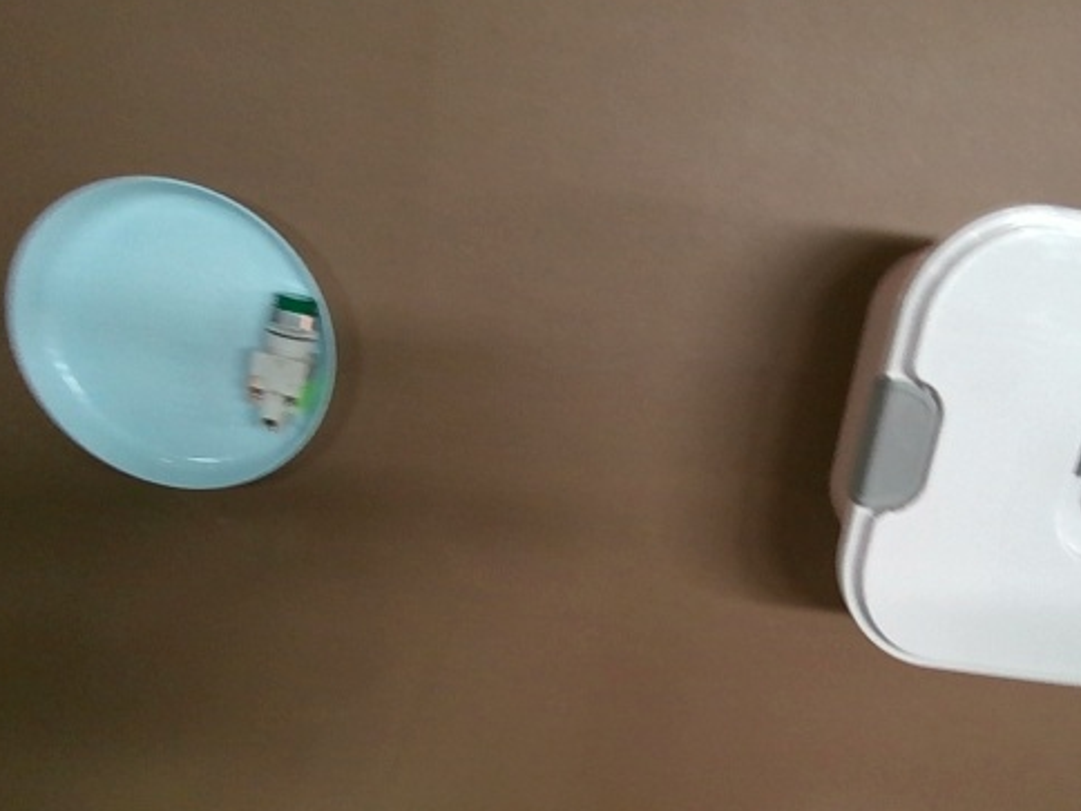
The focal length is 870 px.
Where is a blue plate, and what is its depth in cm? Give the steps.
Position in the image: (144, 282)
Edges: (90, 452), (250, 212)
Size in the image = sqrt((250 - 90)^2 + (452 - 212)^2) = 288 px
Actual size ≈ 18.1 cm
Distance from the camera = focal length * actual size / size in the image = 870 * 18.1 / 288 = 54.7 cm
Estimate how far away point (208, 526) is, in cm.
57.2
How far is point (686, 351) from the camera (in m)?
0.55
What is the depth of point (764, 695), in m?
0.64
